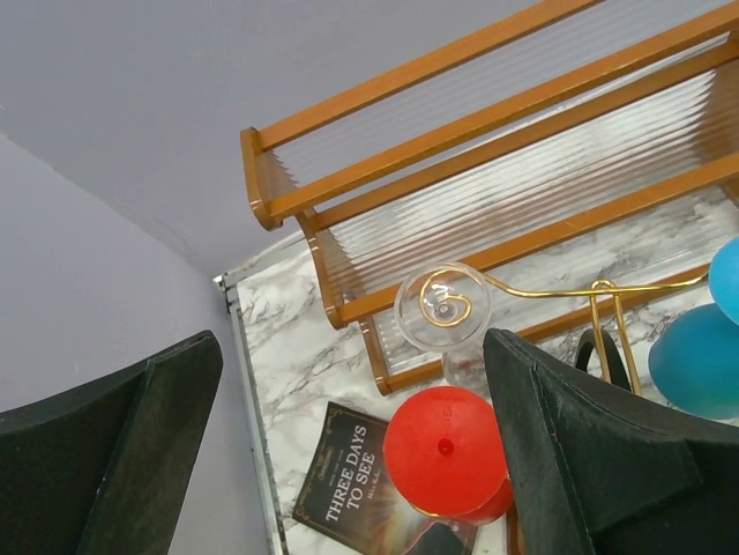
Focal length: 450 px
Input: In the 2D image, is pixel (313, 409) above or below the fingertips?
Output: In the 2D image, pixel (313, 409) is below the fingertips.
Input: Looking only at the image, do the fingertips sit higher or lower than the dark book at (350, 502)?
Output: The fingertips are higher in the image.
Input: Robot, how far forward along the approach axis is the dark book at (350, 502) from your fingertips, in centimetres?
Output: Depth-wise, along the approach, the dark book at (350, 502) lies in front of the fingers by 6.0 centimetres.
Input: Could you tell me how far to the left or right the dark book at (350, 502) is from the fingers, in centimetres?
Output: I need to move sideways to line up with the dark book at (350, 502), and the move is 1.9 centimetres left.
